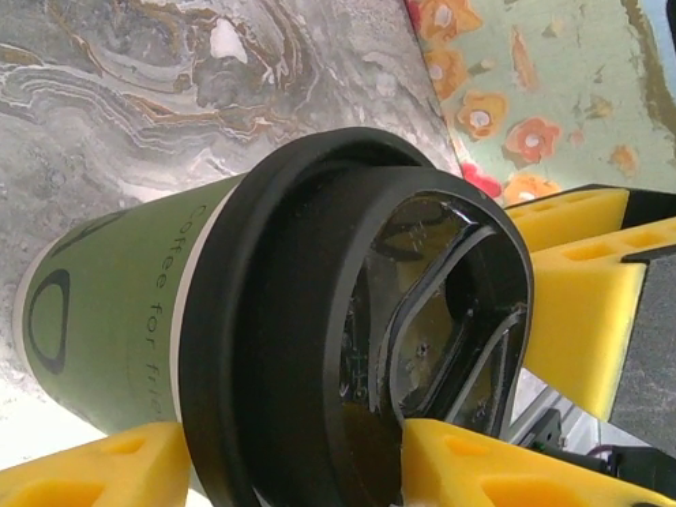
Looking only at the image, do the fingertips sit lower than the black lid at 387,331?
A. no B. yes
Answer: B. yes
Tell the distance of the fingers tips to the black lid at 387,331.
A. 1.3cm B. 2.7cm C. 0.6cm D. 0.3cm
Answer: B. 2.7cm
